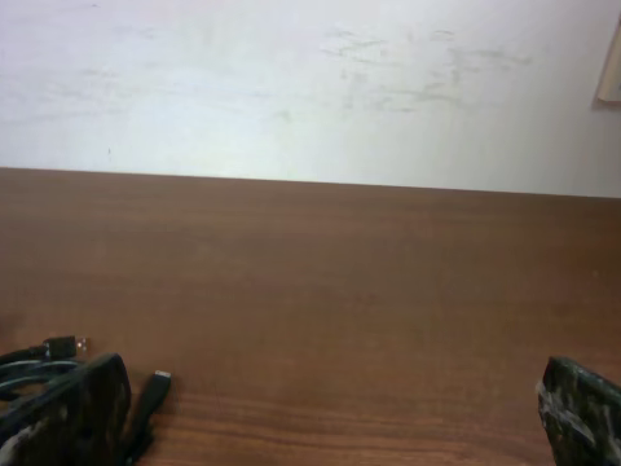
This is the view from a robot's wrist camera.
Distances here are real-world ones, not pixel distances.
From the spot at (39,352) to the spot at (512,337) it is 36.9 cm.
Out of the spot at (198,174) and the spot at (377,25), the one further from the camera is the spot at (198,174).
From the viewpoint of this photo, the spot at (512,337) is 34.6 cm away.
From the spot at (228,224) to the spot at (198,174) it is 16.3 cm.
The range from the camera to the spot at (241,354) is 33.5 cm.
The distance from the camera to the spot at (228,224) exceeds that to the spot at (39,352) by 20.3 cm.
